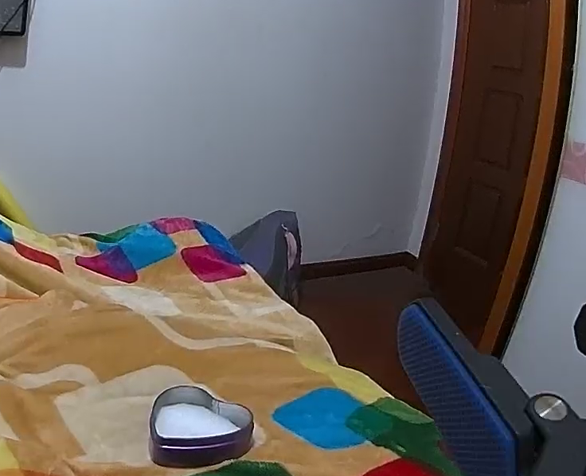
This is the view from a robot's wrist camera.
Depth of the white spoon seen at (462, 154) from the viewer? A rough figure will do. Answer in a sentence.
The camera can't see the white spoon from here.
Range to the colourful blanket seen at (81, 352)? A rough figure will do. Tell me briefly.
0.5 metres or so.
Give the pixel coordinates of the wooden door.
(503, 129)
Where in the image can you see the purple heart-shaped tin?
(201, 435)
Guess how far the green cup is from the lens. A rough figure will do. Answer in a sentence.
This image doesn't seem to have a green cup in it.
